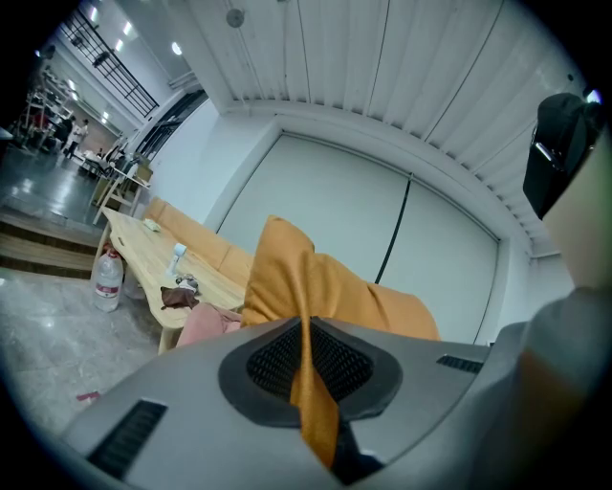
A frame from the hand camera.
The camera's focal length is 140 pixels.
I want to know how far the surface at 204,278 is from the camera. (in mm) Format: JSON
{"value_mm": 833}
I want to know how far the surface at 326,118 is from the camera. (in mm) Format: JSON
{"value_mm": 1325}
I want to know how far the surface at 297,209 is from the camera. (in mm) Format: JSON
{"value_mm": 1456}
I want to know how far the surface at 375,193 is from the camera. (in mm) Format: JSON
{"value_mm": 1395}
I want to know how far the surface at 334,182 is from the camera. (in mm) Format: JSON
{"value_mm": 1469}
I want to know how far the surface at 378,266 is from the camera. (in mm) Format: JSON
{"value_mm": 1257}
